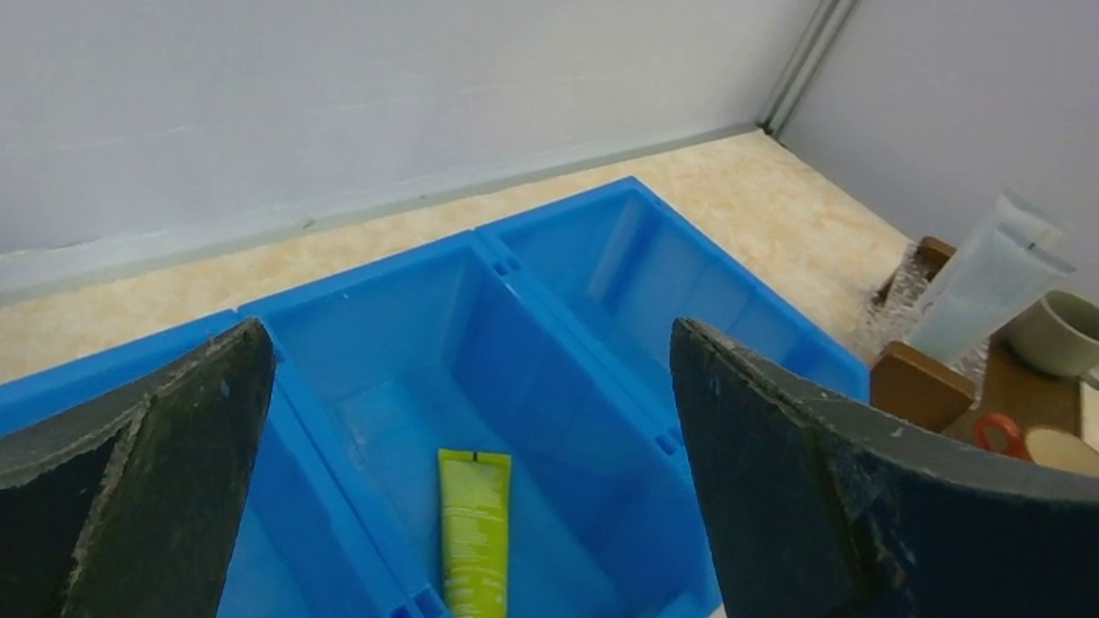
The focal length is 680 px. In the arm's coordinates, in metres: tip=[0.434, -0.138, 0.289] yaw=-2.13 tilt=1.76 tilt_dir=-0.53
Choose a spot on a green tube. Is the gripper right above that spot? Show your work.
Green tube: at (475, 471)
Where the gripper would land: below the image
Error right in the image ≈ 0.045 m
Error up in the image ≈ 0.132 m
Image right, in the arm's axes = (cos(yaw), sin(yaw)) = (cos(-2.13), sin(-2.13)) = (-0.531, -0.848)
Image up, in the arm's axes = (-sin(yaw), cos(yaw)) = (0.848, -0.531)
Move = error right × image right + error up × image up = 0.045 × (-0.531, -0.848) + 0.132 × (0.848, -0.531) = (0.088, -0.108) m
Target = tip + move = (0.434, -0.138) + (0.088, -0.108) = (0.522, -0.246) m
Distance to move = √(0.088² + (-0.108)²) = 0.139 m
Lined up (within 0.02 m)? 0.139 ≥ 0.02, so no
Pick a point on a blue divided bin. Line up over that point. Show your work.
Blue divided bin: at (433, 364)
Where the gripper would land: below the image
Error right in the image ≈ 0.016 m
Error up in the image ≈ 0.213 m
Image right, in the arm's axes = (cos(yaw), sin(yaw)) = (cos(-2.13), sin(-2.13)) = (-0.531, -0.848)
Image up, in the arm's axes = (-sin(yaw), cos(yaw)) = (0.848, -0.531)
Move = error right × image right + error up × image up = 0.016 × (-0.531, -0.848) + 0.213 × (0.848, -0.531) = (0.172, -0.127) m
Target = tip + move = (0.434, -0.138) + (0.172, -0.127) = (0.606, -0.265) m
Distance to move = √(0.172² + (-0.127)²) = 0.214 m
Lined up before moving (within 0.02 m)? 0.214 ≥ 0.02, so no
